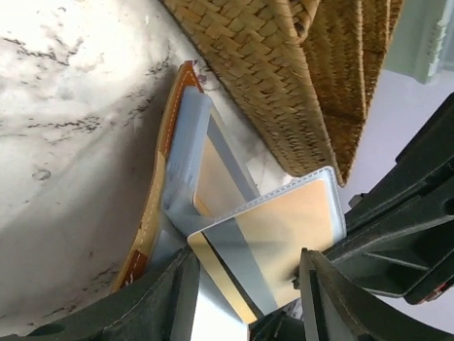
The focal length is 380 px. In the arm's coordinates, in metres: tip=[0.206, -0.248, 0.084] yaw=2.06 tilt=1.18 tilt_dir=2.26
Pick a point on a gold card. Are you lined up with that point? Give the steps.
Gold card: at (272, 234)
Spot straight below the gripper: (231, 252)
Error right in the picture ≈ 0.012 m
Error up in the picture ≈ 0.004 m
Picture right, in the arm's axes = (cos(yaw), sin(yaw)) = (cos(2.06), sin(2.06)) = (-0.470, 0.883)
Picture up, in the arm's axes = (-sin(yaw), cos(yaw)) = (-0.883, -0.470)
Move = error right × picture right + error up × picture up = 0.012 × (-0.470, 0.883) + 0.004 × (-0.883, -0.470) = (-0.009, 0.009) m
Target = tip + move = (0.206, -0.248) + (-0.009, 0.009) = (0.197, -0.239) m
Length of the move = √((-0.009)² + 0.009²) = 0.013 m
Lined up (within 0.02 m)? 0.013 < 0.02, so yes
